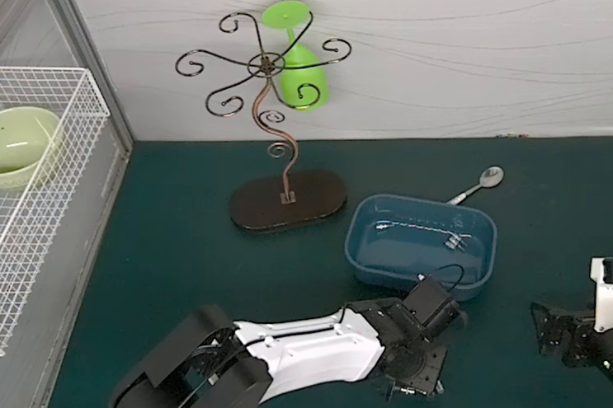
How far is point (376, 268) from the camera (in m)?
0.991
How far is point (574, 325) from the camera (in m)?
0.745
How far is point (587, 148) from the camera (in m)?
1.233
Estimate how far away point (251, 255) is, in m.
1.085
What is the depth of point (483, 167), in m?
1.185
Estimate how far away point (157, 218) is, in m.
1.118
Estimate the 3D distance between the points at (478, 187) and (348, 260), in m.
0.322
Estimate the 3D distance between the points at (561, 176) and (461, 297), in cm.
34.6
